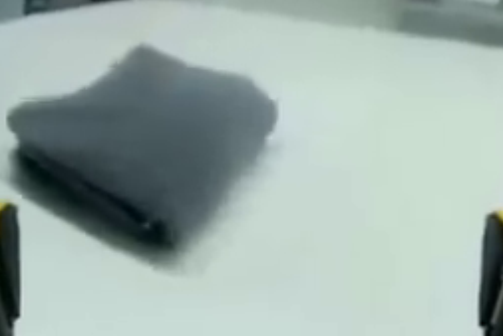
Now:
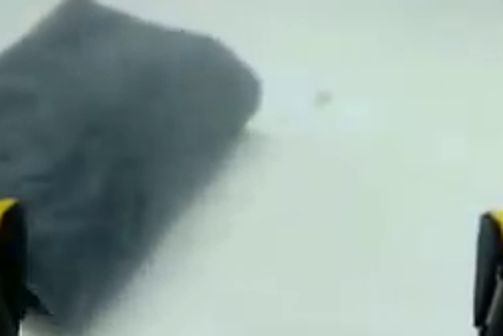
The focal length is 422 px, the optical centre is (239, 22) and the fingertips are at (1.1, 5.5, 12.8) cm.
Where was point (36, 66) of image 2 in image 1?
[114, 97]
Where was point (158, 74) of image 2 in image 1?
[202, 104]
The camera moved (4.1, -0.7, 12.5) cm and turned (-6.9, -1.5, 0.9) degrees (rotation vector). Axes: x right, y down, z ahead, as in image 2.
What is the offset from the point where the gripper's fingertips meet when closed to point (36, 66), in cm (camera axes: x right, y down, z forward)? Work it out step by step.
In image 1: (114, 97)
Lens distortion: too large to triangulate
Estimated depth ≈ 21.4 cm
Right of the camera ≈ -11.3 cm
Down from the camera ≈ 2.4 cm
Offset = (right, down, depth) - fingertips = (-11.3, 2.4, 21.4) - (1.1, 5.5, 12.8) = (-12.4, -3.1, 8.6) cm
Between the fingers? no
